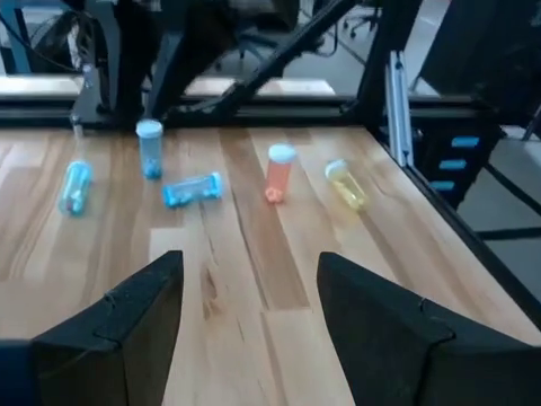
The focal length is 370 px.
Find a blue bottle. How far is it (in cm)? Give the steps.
Pixel: (150, 129)
Edges: (149, 120), (149, 178)
Size in the image = 178 - 120 = 58 px
Physical size ~ 6.6 cm
Depth = focal length * physical size / size in the image = 370 * 6.6 / 58 = 42.1 cm
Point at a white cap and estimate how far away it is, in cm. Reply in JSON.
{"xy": [283, 153], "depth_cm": 36.4}
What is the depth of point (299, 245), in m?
0.35
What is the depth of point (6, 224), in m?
0.35
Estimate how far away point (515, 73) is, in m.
0.55
